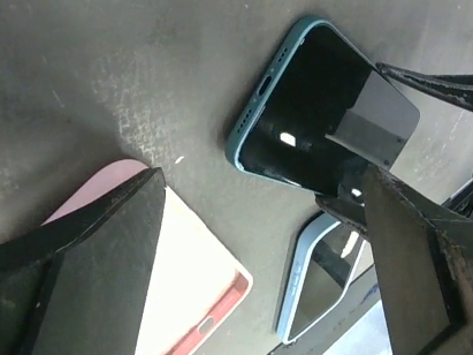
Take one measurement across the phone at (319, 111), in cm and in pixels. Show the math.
Actual size ~ 7.2 cm
Endpoints: (281, 181), (355, 48)
Size in pixels = sqrt((355 - 281)**2 + (181 - 48)**2) = 152 px
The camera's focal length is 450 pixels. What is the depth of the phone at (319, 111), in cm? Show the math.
Depth = focal length * actual size / size in pixels = 450 * 7.2 / 152 = 21.3 cm
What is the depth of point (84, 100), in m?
0.133
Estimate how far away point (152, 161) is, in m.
0.167
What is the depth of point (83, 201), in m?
0.146
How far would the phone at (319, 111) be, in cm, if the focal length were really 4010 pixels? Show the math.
Depth = focal length * actual size / size in pixels = 4010 * 7.2 / 152 = 189.9 cm
